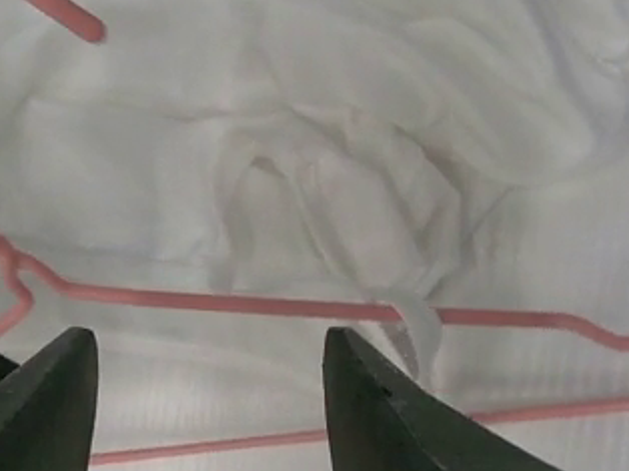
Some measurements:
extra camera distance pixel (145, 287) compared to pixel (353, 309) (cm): 4.5
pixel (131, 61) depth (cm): 29.9
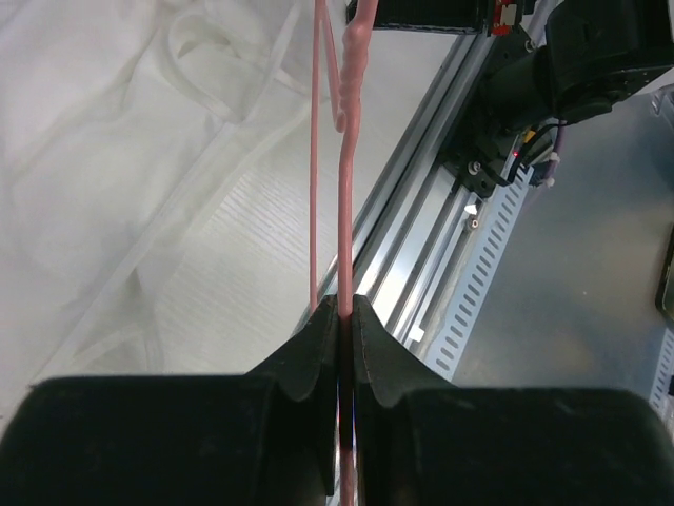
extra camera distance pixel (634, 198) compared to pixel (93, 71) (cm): 33.7
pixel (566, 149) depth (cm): 48.5
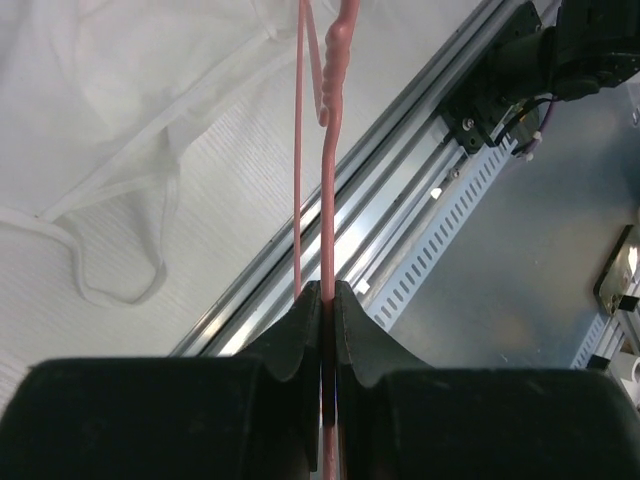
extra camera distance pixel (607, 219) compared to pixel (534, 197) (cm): 11.2
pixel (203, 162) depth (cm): 28.3
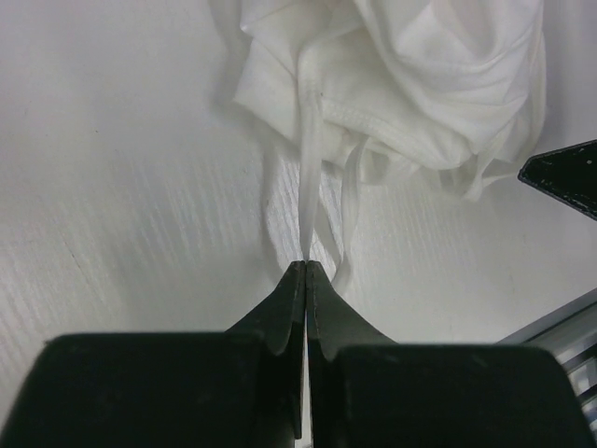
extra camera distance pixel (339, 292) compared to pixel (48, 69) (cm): 5.0
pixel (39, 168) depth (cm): 13.7
